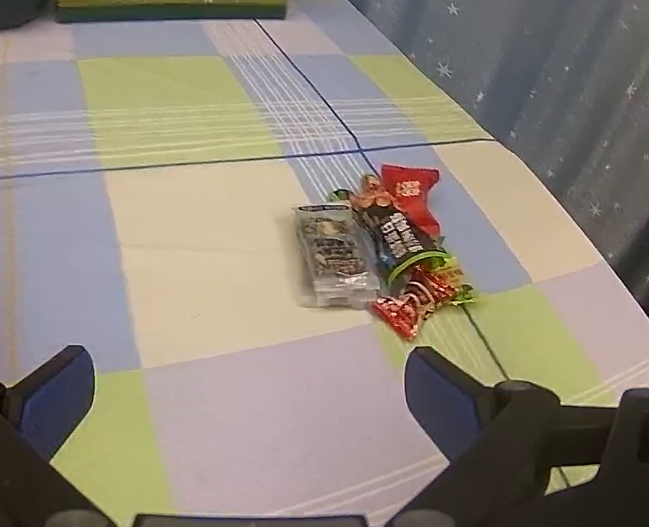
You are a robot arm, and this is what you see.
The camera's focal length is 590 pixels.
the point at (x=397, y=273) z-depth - 0.39 m.
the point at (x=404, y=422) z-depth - 0.33 m.
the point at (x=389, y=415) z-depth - 0.33 m.
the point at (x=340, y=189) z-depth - 0.45 m.
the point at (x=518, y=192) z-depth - 0.53 m.
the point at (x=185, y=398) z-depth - 0.31 m.
